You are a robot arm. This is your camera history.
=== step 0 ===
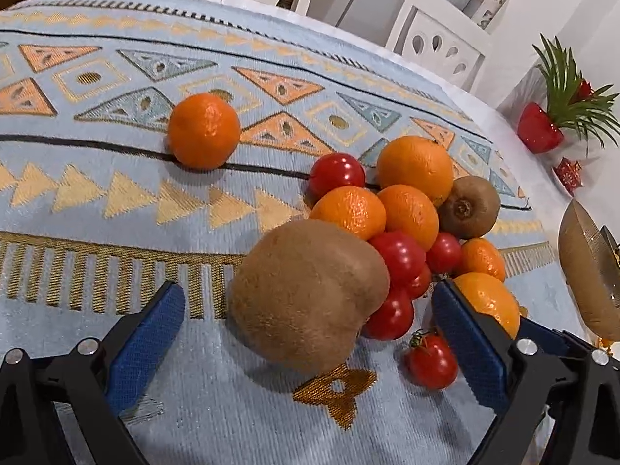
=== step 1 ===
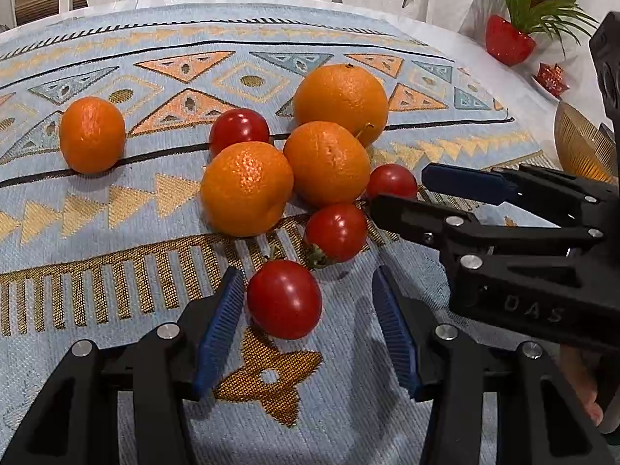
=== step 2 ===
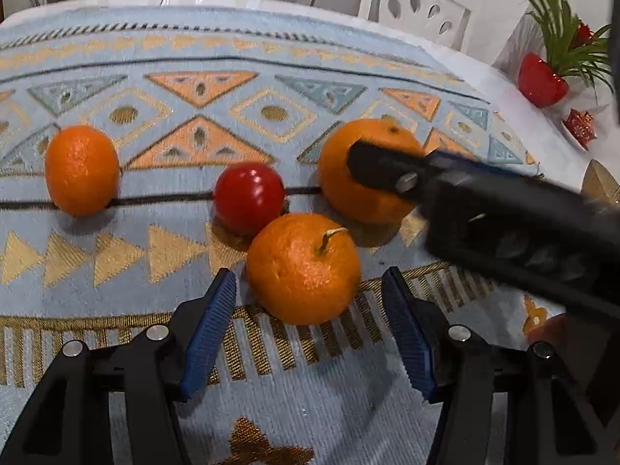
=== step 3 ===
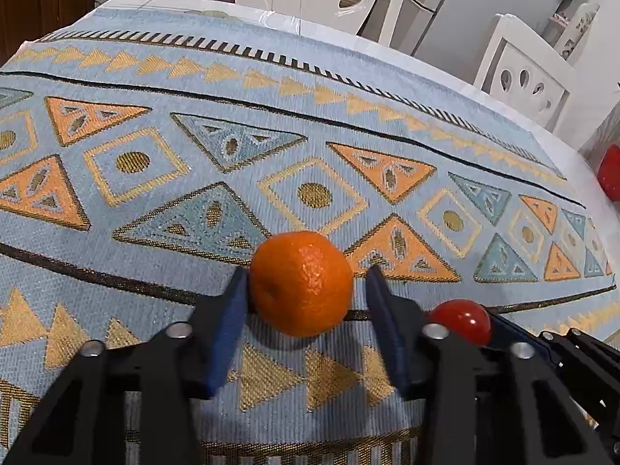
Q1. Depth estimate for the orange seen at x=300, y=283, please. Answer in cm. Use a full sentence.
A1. Judging by eye, the orange seen at x=300, y=283 is 9.9 cm from the camera.

